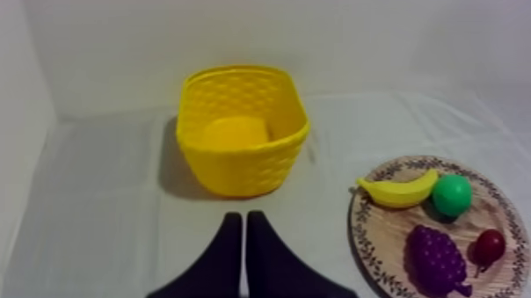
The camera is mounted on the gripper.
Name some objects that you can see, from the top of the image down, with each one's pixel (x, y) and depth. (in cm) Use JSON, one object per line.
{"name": "yellow basket", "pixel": [269, 94], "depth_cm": 63.8}
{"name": "yellow banana", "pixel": [387, 193], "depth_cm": 47.3}
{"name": "green ball", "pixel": [452, 195], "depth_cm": 43.5}
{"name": "red toy fruit", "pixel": [489, 247], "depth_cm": 37.6}
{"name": "purple grape bunch", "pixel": [439, 266], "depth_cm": 35.6}

